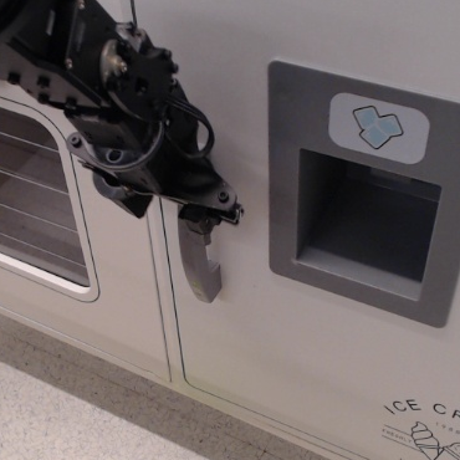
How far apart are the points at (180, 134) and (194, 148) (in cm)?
1.4
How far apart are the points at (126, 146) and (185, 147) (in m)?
0.06
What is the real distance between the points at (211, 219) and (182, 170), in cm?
3.4
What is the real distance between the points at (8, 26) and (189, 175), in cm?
18.0
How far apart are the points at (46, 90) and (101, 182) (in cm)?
14.0
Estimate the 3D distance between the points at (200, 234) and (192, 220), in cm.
2.1
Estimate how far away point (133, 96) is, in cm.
31.2
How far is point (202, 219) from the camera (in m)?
0.41
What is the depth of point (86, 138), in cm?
35.1
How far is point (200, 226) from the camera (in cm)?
41.0
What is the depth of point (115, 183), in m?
0.42
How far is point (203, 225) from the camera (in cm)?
41.0
